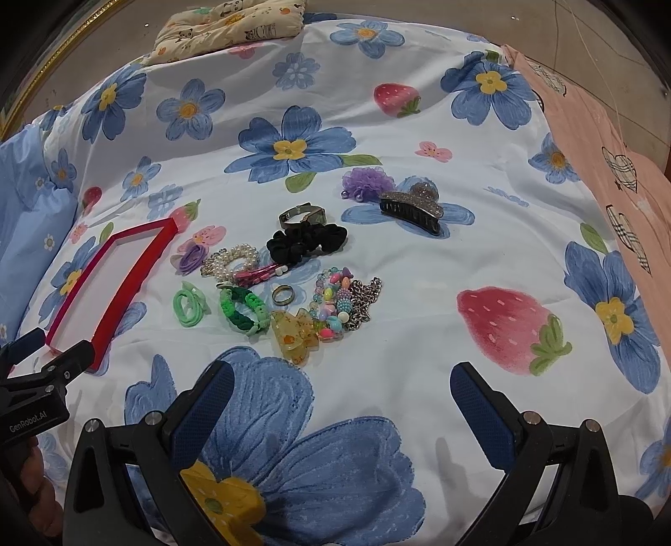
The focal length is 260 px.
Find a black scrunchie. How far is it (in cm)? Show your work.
Pixel: (287, 247)
Edge pixels: (270, 252), (344, 228)
Size in pixels = √((344 - 270)² + (252 - 228)²) = 78 px
Actual size ≈ 8.9 cm
Distance from the camera = focal length × actual size / size in pixels = 260 × 8.9 / 78 = 29.7 cm
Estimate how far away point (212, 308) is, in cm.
25.6
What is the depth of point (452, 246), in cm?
27.2
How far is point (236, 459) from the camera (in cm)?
13.5
